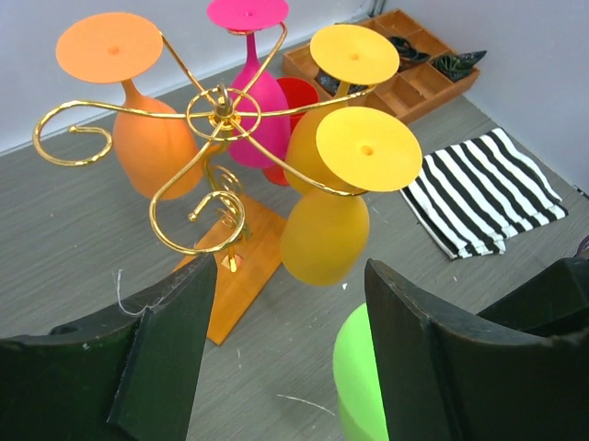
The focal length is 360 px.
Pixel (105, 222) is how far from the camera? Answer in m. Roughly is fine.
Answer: 0.57m.
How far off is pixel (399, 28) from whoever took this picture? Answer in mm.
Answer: 869mm.
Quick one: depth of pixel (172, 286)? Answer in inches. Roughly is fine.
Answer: 4in.
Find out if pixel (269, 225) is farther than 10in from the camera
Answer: Yes.
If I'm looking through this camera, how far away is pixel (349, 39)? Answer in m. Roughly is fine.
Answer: 0.30m.
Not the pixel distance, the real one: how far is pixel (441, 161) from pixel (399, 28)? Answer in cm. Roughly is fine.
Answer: 40cm.
